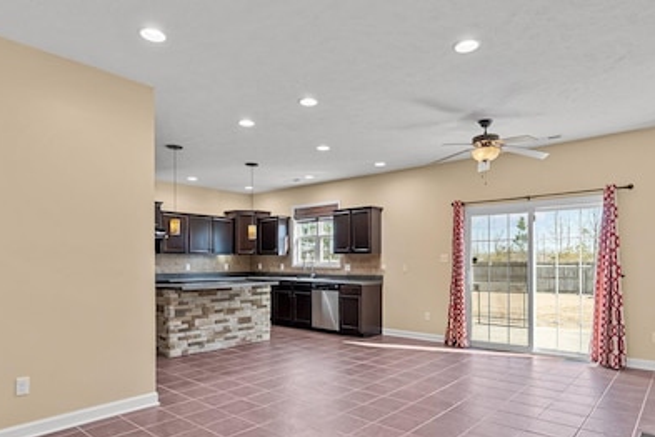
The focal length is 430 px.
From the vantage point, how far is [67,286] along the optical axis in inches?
126

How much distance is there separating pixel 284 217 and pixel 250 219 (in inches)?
29.6

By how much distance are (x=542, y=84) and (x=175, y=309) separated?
487cm

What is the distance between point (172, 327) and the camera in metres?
5.59

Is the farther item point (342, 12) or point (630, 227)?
point (630, 227)

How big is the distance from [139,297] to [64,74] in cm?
181

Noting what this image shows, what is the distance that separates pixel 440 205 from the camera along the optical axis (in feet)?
22.4

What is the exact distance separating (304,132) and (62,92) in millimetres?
2630

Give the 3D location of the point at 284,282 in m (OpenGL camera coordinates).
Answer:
(-0.85, -1.29, -8.34)

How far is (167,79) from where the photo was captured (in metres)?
3.76

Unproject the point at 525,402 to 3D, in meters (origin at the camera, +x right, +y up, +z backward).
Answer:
(1.79, -1.68, -3.76)

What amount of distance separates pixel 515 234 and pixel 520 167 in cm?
91

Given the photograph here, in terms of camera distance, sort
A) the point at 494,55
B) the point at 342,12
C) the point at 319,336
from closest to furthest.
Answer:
the point at 342,12, the point at 494,55, the point at 319,336

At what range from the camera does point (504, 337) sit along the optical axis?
240 inches

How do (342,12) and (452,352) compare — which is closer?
(342,12)

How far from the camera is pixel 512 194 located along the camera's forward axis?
239 inches

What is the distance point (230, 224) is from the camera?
9.26 metres

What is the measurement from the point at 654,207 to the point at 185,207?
25.2ft

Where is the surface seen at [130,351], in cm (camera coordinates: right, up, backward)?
(-166, -113, -352)

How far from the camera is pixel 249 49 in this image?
3.28 meters

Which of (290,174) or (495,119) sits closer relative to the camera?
(495,119)

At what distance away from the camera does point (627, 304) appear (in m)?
5.11

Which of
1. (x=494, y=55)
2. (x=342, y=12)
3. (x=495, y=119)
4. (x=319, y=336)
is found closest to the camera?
(x=342, y=12)
